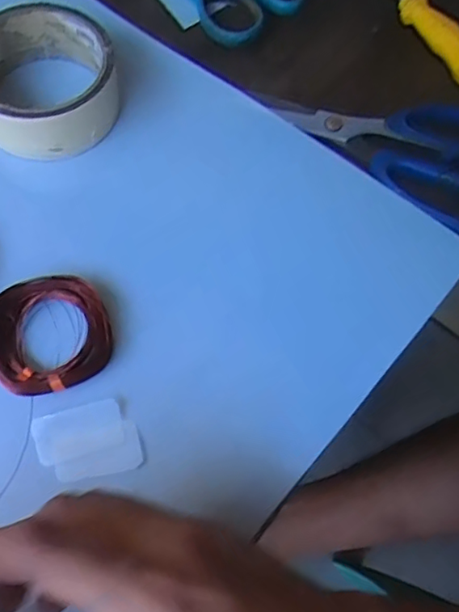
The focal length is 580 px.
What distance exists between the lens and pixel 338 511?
559mm

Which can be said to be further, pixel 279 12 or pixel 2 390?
pixel 279 12

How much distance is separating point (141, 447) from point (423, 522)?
35.8cm

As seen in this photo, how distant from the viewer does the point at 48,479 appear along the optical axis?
0.278 meters

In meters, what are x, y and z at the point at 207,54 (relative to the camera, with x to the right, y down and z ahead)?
(-0.016, -0.176, 0.414)

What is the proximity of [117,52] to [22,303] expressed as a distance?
0.571 ft

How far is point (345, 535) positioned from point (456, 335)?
1.999 ft

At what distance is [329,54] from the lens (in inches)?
16.44

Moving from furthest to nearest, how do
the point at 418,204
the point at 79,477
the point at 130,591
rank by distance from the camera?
1. the point at 418,204
2. the point at 79,477
3. the point at 130,591

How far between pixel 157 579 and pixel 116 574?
0.014m

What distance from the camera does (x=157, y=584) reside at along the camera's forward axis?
0.187 m

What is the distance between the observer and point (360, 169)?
1.182 feet

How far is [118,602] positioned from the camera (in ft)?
0.599

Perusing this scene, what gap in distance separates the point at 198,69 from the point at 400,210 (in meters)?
0.158

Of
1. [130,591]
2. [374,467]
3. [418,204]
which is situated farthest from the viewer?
[374,467]

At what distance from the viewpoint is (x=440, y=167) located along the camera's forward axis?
1.197 feet

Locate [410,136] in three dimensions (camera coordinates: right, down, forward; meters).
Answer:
(0.114, -0.106, 0.373)

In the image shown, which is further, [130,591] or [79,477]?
[79,477]

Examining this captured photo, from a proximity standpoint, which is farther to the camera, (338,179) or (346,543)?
(346,543)

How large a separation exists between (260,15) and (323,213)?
148 mm

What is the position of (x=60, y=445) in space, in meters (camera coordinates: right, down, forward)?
(-0.085, 0.070, 0.284)

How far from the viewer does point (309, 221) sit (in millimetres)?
378

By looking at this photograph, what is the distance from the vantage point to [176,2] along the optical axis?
418 mm
